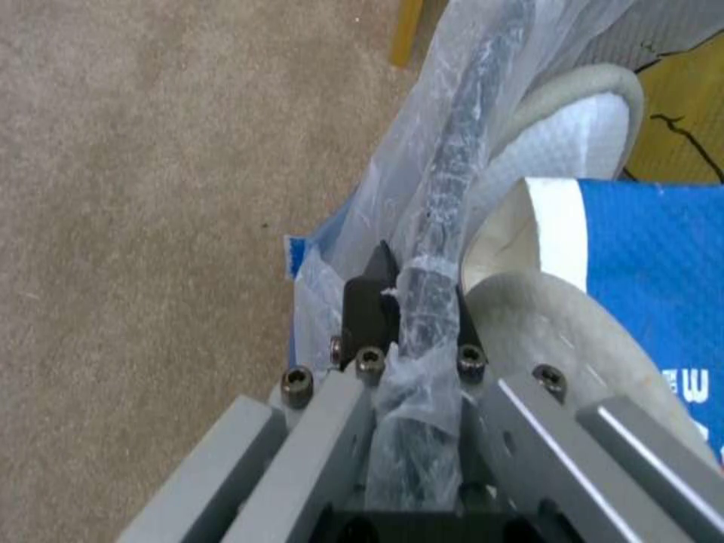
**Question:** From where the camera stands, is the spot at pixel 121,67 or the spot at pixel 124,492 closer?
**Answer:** spot at pixel 124,492

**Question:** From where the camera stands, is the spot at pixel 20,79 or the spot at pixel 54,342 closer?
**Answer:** spot at pixel 54,342

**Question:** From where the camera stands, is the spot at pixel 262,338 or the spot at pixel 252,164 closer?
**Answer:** spot at pixel 262,338

